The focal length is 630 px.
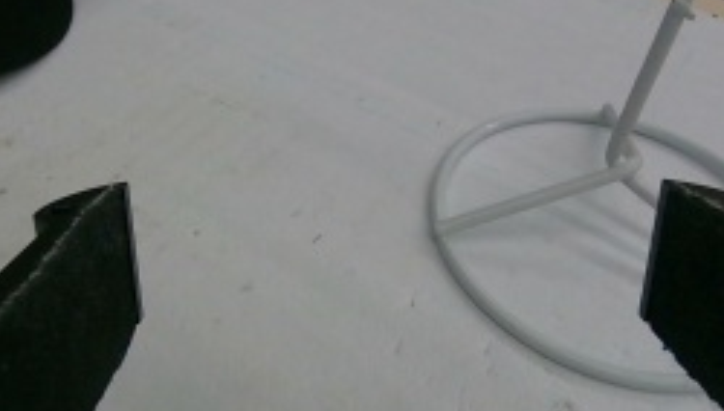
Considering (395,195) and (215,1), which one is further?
(215,1)

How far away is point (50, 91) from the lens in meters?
0.28

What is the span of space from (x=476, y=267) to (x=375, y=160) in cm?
6.4

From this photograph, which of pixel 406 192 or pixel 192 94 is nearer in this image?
pixel 406 192

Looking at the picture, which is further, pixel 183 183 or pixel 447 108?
pixel 447 108

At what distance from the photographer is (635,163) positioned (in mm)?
232

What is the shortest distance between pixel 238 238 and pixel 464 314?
8.2 centimetres

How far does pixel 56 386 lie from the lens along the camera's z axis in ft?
0.24

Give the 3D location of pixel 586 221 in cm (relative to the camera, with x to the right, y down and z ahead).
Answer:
(8.3, 0.6, 24.1)

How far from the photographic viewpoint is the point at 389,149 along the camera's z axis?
0.26 metres

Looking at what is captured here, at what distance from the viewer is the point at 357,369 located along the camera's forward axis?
0.19 metres

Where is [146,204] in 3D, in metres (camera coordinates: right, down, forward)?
(-0.081, -0.001, 0.232)

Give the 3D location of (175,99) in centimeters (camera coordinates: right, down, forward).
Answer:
(-8.5, -4.8, 28.0)

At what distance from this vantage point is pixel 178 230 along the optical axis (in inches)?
8.82

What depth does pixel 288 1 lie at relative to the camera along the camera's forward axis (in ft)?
1.15

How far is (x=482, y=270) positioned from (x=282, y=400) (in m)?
0.08

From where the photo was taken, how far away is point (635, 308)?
0.21 m

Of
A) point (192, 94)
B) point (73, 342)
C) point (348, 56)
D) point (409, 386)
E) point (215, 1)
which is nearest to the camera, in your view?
point (73, 342)

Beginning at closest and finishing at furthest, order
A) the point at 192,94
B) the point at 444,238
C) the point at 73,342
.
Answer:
the point at 73,342, the point at 444,238, the point at 192,94

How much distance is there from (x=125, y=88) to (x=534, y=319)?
7.97 inches

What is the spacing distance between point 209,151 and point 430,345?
12.1 centimetres

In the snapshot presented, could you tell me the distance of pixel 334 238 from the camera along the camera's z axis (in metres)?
0.23

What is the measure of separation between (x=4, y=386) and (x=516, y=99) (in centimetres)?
26.5
